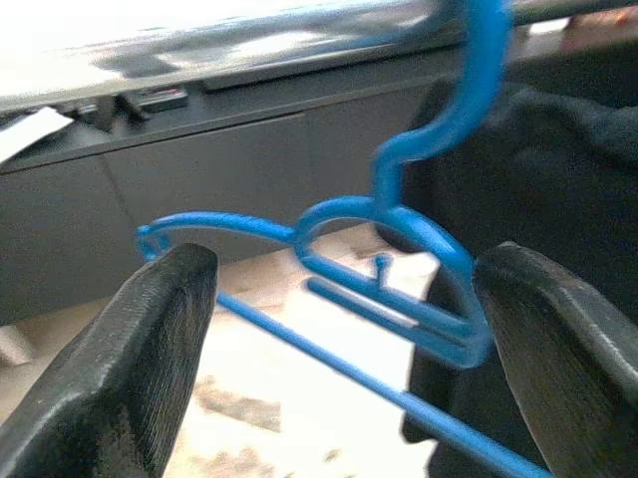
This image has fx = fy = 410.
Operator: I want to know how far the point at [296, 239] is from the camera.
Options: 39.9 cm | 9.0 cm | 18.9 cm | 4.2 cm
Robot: 18.9 cm
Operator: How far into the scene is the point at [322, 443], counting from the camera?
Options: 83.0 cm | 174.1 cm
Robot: 83.0 cm
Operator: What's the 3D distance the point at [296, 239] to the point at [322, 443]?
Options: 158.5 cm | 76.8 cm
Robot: 76.8 cm
